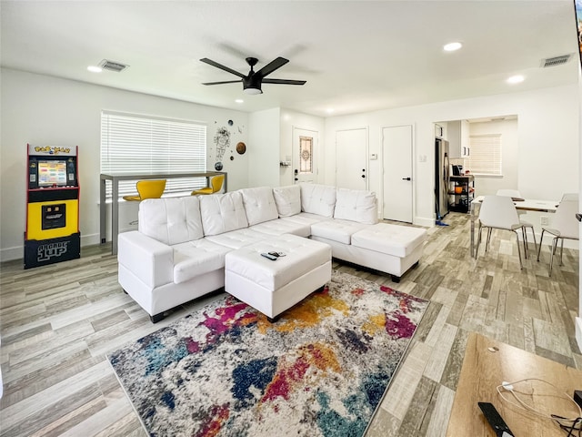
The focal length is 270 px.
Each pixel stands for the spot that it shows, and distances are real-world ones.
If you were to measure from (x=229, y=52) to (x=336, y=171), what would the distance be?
441 centimetres

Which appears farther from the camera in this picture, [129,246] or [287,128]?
[287,128]

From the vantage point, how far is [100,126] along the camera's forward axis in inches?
166

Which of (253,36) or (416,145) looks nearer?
(253,36)

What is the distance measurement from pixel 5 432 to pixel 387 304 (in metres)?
2.56

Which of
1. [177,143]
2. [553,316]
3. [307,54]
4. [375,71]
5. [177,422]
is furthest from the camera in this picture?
[177,143]

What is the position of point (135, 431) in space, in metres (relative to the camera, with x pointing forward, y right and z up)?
(1.30, -0.75, -1.03)

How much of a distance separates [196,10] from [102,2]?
2.28ft

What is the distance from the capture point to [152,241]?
94.5 inches

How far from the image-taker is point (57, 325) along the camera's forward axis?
7.09 ft

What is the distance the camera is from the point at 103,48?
2.86m

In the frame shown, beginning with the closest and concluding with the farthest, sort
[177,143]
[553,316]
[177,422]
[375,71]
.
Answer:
1. [177,422]
2. [553,316]
3. [375,71]
4. [177,143]

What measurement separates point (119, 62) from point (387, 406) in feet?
14.0

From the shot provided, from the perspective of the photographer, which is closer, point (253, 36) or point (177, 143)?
point (253, 36)

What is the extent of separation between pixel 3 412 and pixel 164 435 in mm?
886

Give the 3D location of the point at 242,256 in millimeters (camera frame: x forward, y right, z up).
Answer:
(2377, -429, -333)

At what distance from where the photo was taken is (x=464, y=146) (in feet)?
23.9

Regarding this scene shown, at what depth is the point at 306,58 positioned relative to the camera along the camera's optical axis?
3137 mm

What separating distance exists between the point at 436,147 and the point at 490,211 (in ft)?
9.84

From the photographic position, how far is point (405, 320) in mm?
2213

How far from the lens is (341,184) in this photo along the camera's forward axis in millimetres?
6902

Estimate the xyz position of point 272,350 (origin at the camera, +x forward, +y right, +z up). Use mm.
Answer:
(1864, -129, -909)

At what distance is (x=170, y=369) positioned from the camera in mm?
1701
